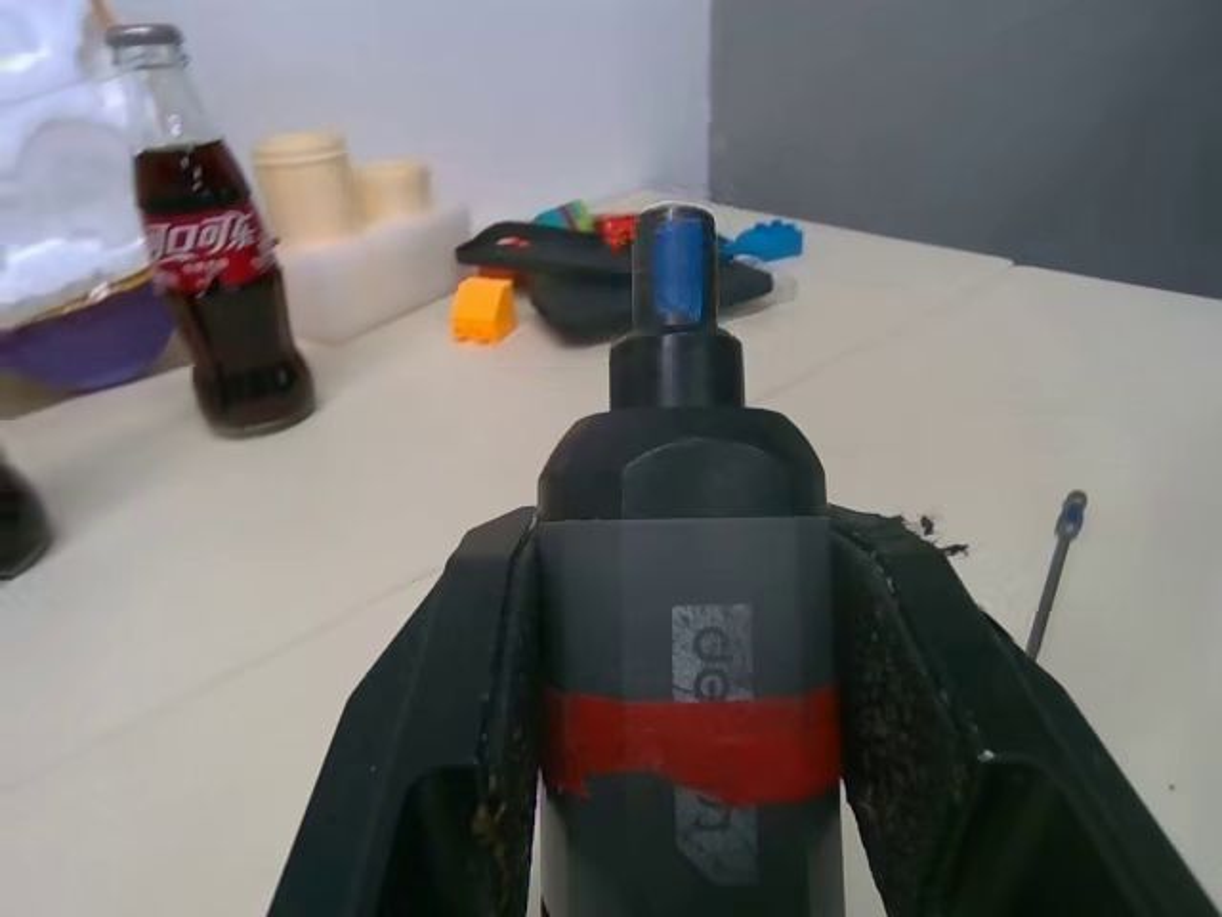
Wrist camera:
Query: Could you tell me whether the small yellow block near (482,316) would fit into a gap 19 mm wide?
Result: No.
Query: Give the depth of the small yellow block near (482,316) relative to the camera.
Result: Approx. 479 mm.
